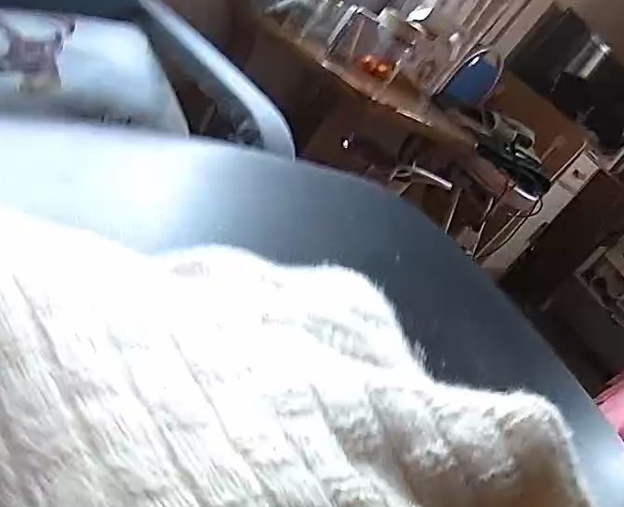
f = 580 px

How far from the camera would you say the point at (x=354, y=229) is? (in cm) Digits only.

59.1

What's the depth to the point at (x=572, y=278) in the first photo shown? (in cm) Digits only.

264.6

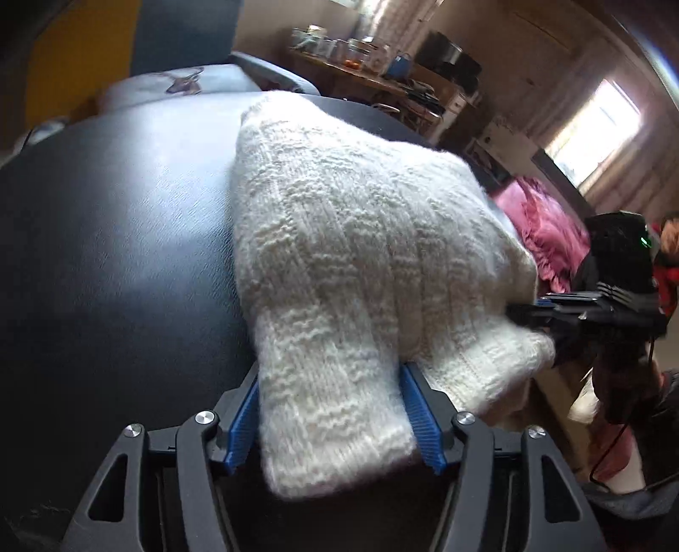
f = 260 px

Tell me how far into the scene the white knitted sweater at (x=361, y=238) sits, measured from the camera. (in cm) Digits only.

10.4

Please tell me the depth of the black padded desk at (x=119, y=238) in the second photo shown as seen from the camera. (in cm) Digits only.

14.6

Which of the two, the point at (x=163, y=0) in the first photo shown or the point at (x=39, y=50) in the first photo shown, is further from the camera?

point at (x=163, y=0) in the first photo shown

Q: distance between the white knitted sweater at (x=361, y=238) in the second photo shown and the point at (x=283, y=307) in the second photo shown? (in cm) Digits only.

4.1

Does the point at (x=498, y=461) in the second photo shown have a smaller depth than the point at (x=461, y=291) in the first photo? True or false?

true

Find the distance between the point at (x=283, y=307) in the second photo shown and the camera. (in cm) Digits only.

10.0

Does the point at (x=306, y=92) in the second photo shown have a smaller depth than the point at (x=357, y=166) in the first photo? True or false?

true

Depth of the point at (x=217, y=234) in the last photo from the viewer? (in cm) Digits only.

18.3

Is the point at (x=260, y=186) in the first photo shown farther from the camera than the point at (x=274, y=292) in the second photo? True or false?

true

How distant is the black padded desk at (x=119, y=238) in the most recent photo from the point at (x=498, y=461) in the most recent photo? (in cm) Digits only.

25.4

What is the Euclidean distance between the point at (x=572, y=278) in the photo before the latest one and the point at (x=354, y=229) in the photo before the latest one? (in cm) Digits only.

239.7

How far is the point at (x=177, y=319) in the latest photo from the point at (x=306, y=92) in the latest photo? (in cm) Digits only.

67.1

